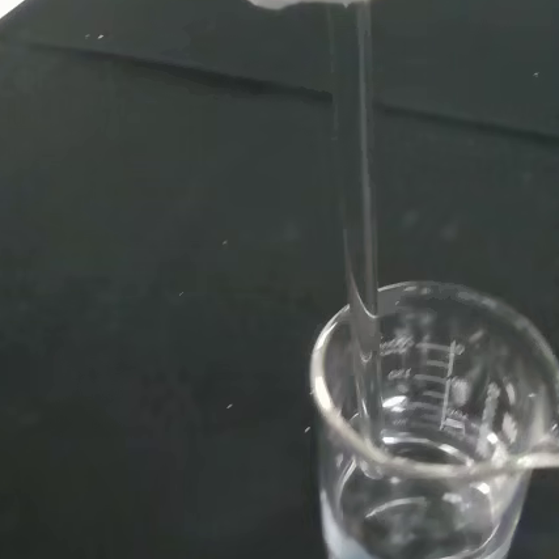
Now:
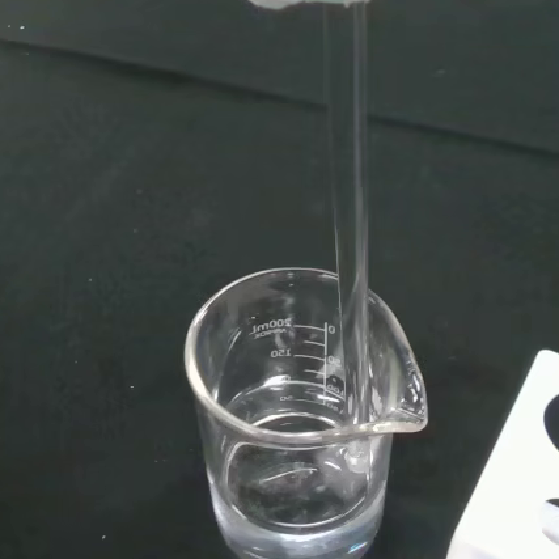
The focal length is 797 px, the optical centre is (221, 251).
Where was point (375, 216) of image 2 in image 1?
[479, 226]
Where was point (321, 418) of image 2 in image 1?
[442, 445]
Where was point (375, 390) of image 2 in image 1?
[508, 416]
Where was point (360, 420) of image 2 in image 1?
[490, 449]
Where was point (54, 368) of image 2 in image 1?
[147, 386]
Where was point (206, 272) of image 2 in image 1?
[301, 286]
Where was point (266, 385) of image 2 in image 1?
[382, 409]
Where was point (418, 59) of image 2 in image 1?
[514, 60]
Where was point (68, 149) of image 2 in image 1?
[152, 159]
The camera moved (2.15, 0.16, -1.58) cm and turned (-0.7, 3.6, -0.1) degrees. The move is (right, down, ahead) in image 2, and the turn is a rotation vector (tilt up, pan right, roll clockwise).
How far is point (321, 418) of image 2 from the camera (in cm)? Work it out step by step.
Match in image 1: (442, 445)
Lens distortion: small
Without the rotation = (442, 445) rotated by (0.7, -3.6, 0.1) degrees = (388, 432)
Disparity in x = 388 - 321 = 67 px
Pixels from centre = 388 - 221 = 167 px
Depth = (focal length * move right - pixels from centre * move ahead) / disparity = (797 * 2.15 - 167 * (-1.58)) / 67 = (1713.55 - (-263.86)) / 67 = 1977.41 / 67 = 29.5 cm
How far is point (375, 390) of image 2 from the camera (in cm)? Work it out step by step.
Match in image 1: (508, 416)
Lens distortion: small
Without the rotation = (508, 416) rotated by (0.7, -3.6, 0.1) degrees = (452, 403)
Disparity in x = 452 - 375 = 77 px
Pixels from centre = 452 - 221 = 231 px
Depth = (focal length * move right - pixels from centre * move ahead) / disparity = (797 * 2.15 - 231 * (-1.58)) / 77 = (1713.55 - (-364.98)) / 77 = 2078.53 / 77 = 27.0 cm
